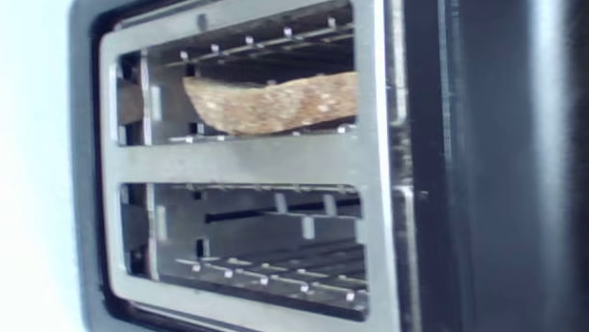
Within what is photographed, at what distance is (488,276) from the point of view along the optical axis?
245mm

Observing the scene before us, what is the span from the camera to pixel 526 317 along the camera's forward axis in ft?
0.768

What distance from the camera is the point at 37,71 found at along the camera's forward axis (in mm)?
552

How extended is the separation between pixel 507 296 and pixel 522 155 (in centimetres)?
4.9

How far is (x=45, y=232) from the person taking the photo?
1.758ft

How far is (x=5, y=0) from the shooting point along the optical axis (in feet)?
1.786

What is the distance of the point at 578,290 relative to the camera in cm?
22.2

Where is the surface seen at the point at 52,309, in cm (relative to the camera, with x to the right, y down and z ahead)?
(-16.8, 10.0, 53.2)

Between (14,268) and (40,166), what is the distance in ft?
0.240

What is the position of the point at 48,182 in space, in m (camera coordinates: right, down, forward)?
(-0.176, 0.012, 0.542)

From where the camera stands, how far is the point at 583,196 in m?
0.218

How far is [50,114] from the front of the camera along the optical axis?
0.552 m

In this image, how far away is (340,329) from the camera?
12.24 inches

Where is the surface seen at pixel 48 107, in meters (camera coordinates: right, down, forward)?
(-0.180, -0.043, 0.552)
